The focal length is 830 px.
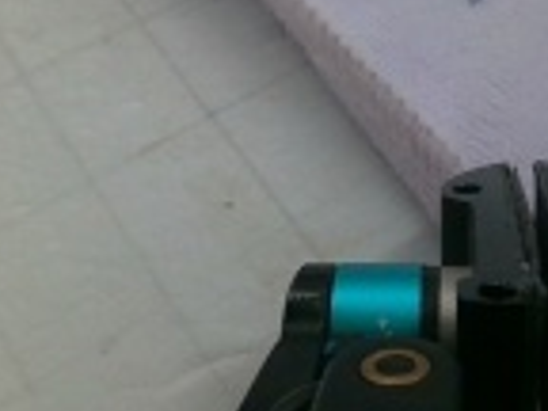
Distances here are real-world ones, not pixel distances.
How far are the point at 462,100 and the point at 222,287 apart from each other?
1.84 inches

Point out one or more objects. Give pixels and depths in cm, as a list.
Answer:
- hem (397,135): 12.4 cm

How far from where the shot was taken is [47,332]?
0.379 feet

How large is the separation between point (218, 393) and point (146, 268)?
0.021m

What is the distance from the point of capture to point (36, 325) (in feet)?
0.382

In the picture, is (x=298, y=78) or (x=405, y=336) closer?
(x=405, y=336)

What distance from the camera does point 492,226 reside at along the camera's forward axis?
0.084m

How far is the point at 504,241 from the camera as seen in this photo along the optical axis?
0.081 m

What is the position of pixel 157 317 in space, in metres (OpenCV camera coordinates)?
(-0.015, 0.015, 0.115)

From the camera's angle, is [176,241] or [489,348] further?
[176,241]

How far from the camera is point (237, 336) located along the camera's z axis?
0.366ft

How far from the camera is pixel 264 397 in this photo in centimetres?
7.5

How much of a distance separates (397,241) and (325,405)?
5.2 centimetres

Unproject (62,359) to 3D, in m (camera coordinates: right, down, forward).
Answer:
(-0.026, 0.020, 0.113)

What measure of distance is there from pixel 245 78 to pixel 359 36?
0.020 metres

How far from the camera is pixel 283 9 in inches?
5.52

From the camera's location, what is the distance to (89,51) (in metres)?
0.140
